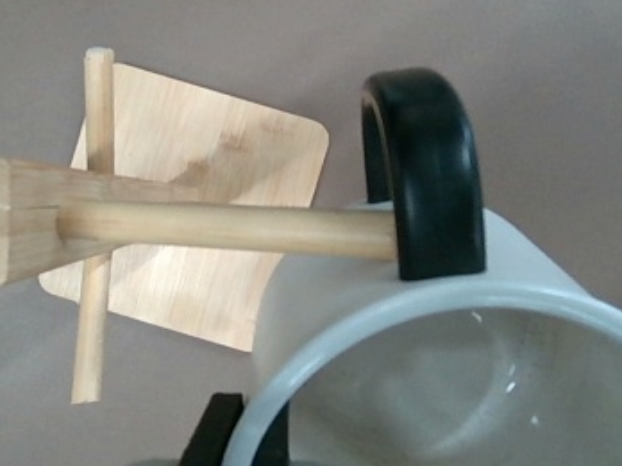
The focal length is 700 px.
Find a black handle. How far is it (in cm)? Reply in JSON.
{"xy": [424, 175], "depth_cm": 11.9}
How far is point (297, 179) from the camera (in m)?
0.465
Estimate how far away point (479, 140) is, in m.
0.475
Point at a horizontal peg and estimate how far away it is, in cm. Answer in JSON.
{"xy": [227, 229], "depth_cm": 14.7}
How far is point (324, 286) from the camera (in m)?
0.143
